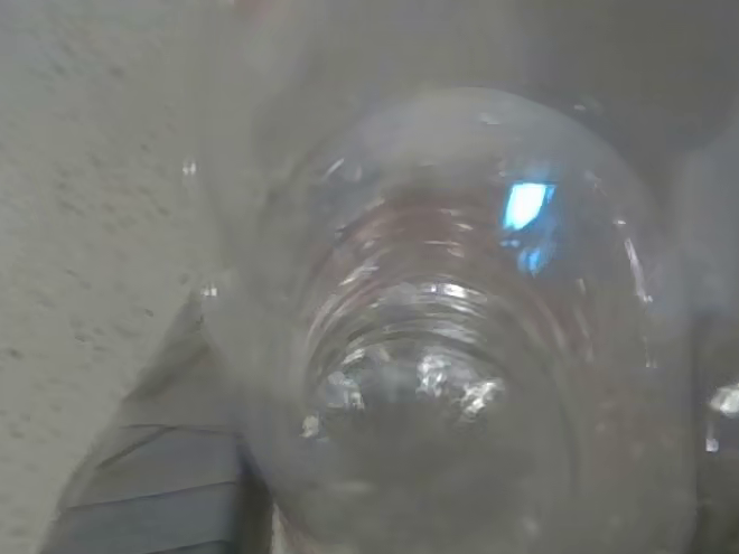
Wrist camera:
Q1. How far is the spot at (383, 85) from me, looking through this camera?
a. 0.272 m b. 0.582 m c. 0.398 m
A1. a

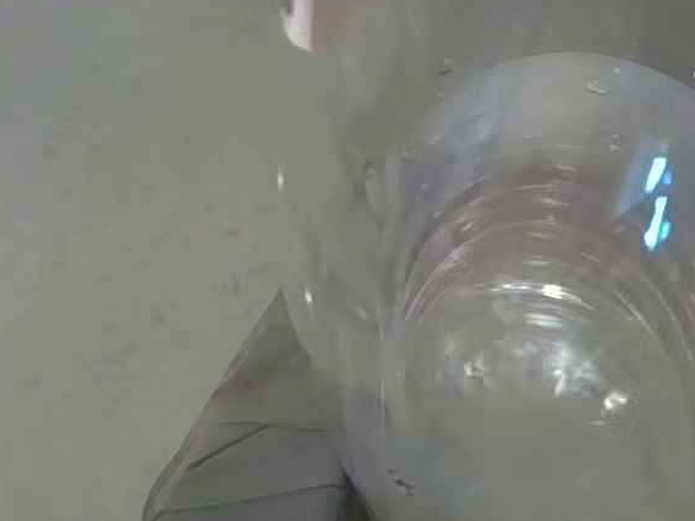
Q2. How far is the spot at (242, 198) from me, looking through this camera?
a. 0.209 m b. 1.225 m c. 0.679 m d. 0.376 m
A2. d

